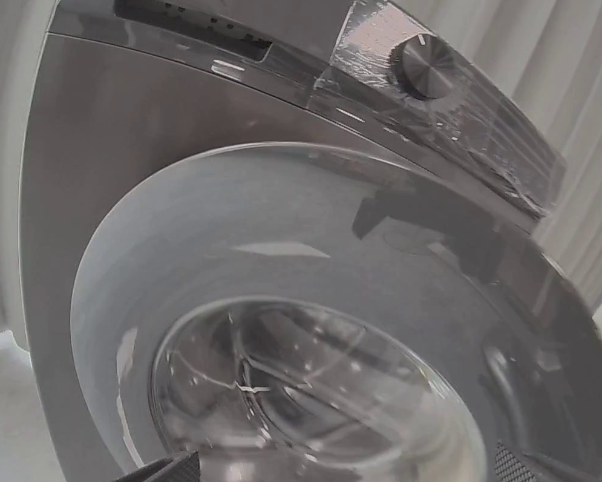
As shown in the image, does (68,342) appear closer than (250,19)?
No

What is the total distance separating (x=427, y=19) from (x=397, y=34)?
619 mm

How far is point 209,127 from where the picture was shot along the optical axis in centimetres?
24.2

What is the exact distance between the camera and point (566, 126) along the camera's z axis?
0.861 meters

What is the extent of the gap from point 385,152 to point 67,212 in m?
0.279

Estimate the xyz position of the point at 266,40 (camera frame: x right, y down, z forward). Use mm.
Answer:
(-28, -150, 219)

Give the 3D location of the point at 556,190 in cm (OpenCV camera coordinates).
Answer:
(35.5, -8.6, 35.9)

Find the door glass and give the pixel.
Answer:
(317, 425)

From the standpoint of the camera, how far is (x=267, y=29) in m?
0.214

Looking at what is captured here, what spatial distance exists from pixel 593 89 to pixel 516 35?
1.573 ft

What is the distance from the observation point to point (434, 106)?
10.57 inches

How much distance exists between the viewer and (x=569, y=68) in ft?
2.468

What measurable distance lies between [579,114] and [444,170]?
108.3 centimetres

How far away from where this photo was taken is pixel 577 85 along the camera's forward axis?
798 millimetres

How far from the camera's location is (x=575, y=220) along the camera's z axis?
108.6cm

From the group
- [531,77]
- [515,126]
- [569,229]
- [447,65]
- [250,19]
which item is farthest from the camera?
[569,229]

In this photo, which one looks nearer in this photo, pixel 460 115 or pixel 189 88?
pixel 189 88

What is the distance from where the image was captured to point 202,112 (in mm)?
235
